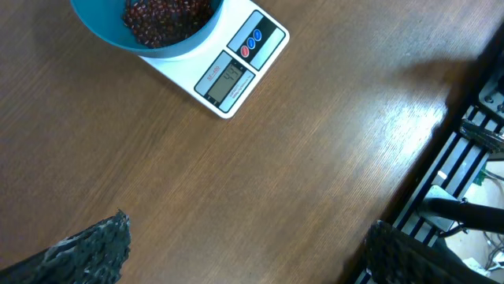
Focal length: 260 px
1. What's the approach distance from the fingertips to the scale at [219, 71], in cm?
27.9 cm
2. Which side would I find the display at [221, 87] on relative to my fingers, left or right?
left
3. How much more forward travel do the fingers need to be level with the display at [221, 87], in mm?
270 mm
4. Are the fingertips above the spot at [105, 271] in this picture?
yes
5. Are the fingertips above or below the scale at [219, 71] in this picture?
below
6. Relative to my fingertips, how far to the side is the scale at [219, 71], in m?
0.045 m to the left
